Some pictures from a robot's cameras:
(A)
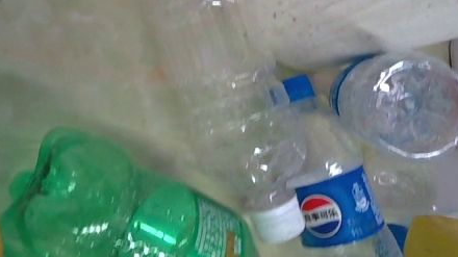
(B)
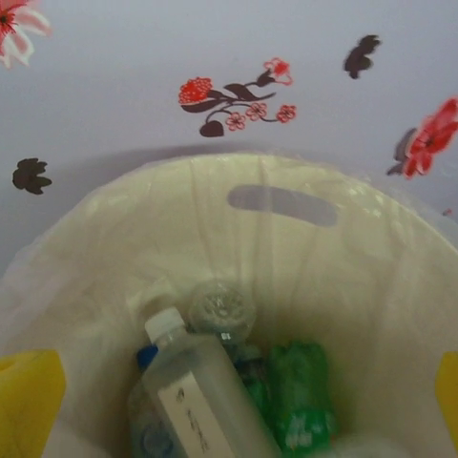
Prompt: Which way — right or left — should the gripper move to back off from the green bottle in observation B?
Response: Left

